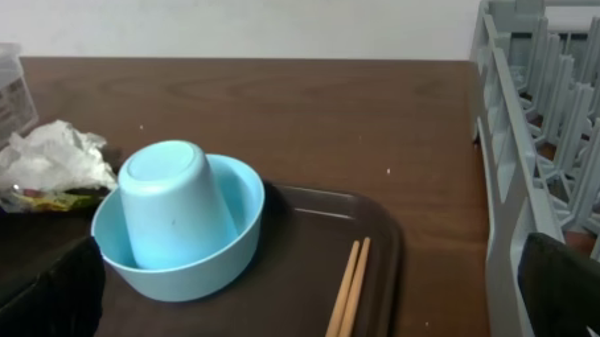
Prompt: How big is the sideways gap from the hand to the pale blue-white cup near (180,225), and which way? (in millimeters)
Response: 76 mm left.

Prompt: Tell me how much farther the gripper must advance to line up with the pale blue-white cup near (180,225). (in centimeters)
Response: 14.2 cm.

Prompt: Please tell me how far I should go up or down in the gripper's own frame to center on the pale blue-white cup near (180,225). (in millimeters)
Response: 102 mm down.

